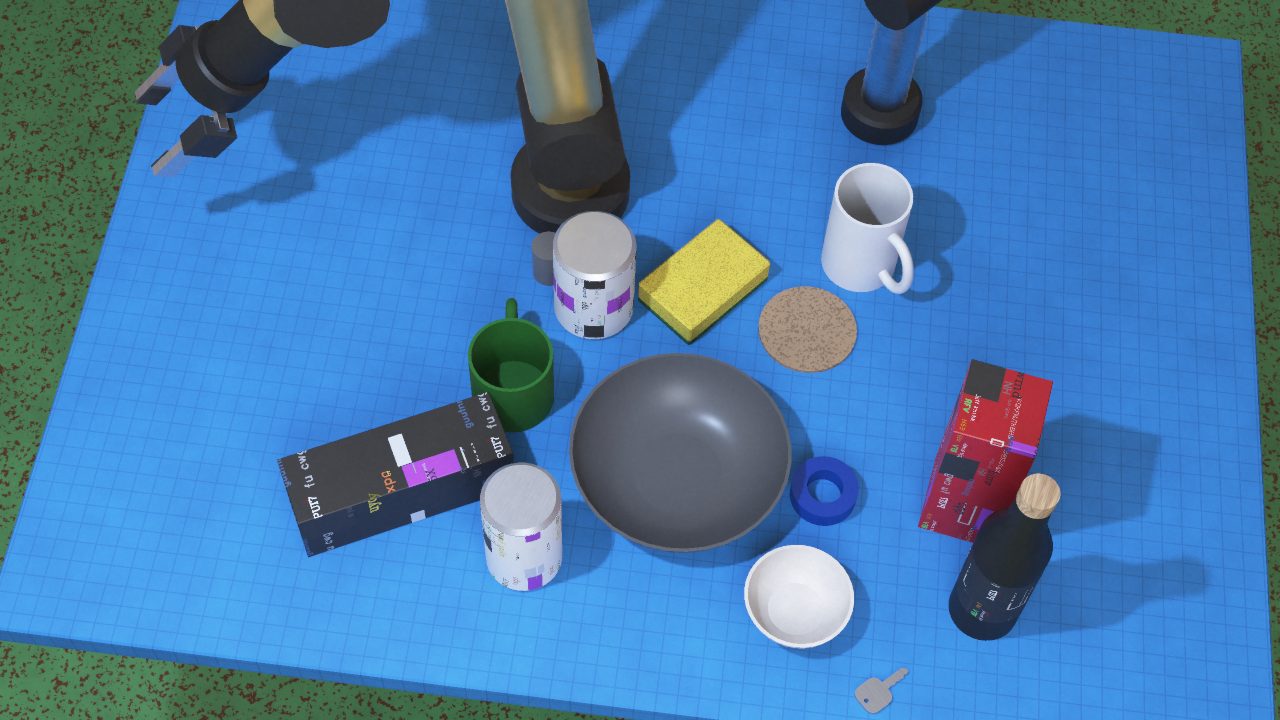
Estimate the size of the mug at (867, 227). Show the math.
True size ≈ 12.3 cm
Edge pixels: (867, 163), (867, 291)
Size in the image = 291 − 163 = 128 px
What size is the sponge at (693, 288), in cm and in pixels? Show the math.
True size ≈ 11.3 cm
Edge pixels: (658, 318), (748, 243)
Size in the image = √((748 − 658)² + (318 − 243)²) = 117 px
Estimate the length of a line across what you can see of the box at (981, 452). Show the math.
True size ≈ 7.3 cm
Edge pixels: (942, 441), (1030, 467)
Size in the image = √((1030 − 942)² + (467 − 441)²) = 92 px
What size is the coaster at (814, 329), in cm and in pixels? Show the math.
True size ≈ 9.1 cm
Edge pixels: (758, 329), (856, 329)
Size in the image = 856 − 758 = 98 px
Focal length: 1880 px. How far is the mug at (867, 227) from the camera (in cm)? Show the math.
Depth = focal length × true size / size in the image = 1880 × 12.3 / 128 = 180.7 cm
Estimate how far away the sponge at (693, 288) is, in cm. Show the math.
Depth = focal length × true size / size in the image = 1880 × 11.3 / 117 = 181.6 cm
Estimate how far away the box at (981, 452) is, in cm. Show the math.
Depth = focal length × true size / size in the image = 1880 × 7.3 / 92 = 149.2 cm
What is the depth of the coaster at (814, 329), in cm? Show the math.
Depth = focal length × true size / size in the image = 1880 × 9.1 / 98 = 174.6 cm
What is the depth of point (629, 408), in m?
1.684
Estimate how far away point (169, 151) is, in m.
1.596
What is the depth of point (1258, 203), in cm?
291.2
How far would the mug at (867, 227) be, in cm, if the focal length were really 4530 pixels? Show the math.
Depth = focal length × true size / size in the image = 4530 × 12.3 / 128 = 435.3 cm
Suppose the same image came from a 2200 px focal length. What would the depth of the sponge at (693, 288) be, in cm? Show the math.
Depth = focal length × true size / size in the image = 2200 × 11.3 / 117 = 212.5 cm
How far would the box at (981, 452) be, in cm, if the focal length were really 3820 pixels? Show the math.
Depth = focal length × true size / size in the image = 3820 × 7.3 / 92 = 303.1 cm
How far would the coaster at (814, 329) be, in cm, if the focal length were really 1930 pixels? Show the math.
Depth = focal length × true size / size in the image = 1930 × 9.1 / 98 = 179.2 cm
